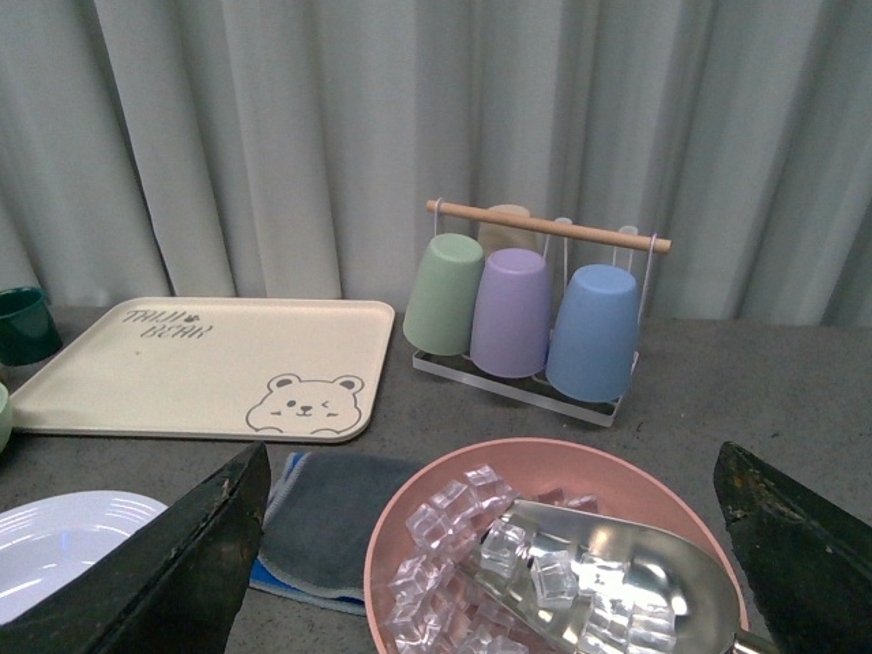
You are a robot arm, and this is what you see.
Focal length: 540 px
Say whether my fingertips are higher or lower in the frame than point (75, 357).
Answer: In the frame, the fingertips appear lower than point (75, 357).
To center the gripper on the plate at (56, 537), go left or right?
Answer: I'd say left.
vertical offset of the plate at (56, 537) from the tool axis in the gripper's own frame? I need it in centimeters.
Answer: Just 26.6 cm down.
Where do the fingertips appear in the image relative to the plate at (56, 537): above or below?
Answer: The fingertips appear above the plate at (56, 537) in the image.
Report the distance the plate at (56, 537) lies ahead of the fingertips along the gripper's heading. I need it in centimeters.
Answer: Looks like 19.6 cm.
